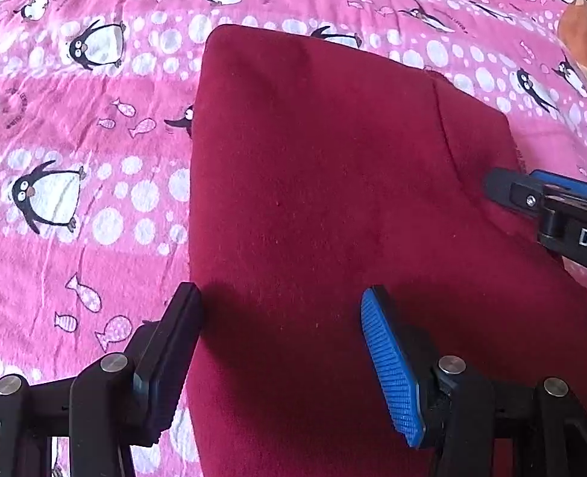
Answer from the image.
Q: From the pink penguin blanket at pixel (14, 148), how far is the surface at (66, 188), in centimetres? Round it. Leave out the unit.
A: 6
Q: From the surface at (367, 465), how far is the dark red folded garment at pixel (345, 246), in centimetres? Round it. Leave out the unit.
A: 8
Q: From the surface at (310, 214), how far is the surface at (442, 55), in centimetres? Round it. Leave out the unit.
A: 22
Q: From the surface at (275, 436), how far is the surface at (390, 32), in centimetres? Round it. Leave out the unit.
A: 29
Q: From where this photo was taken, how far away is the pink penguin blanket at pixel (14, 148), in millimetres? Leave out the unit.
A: 198
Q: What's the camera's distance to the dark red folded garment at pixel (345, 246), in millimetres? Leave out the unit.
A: 141
